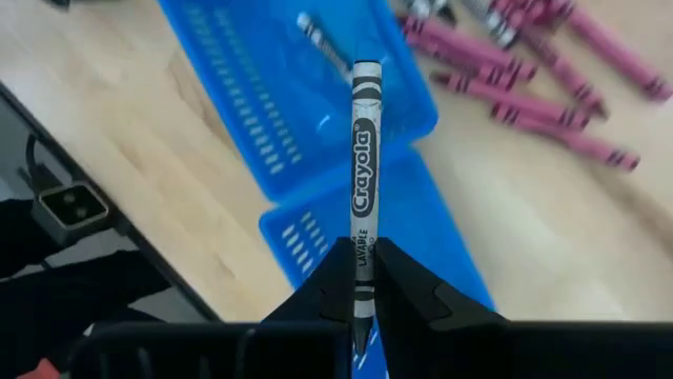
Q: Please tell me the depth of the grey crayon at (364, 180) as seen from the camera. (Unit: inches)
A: about 3.8 inches
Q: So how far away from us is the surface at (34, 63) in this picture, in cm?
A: about 32.8 centimeters
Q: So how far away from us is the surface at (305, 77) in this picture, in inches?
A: about 9.4 inches
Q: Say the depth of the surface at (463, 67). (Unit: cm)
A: about 20.5 centimeters
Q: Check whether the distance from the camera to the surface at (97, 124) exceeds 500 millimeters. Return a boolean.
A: false
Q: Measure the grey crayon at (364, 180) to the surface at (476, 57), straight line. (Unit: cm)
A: about 14.7 centimeters
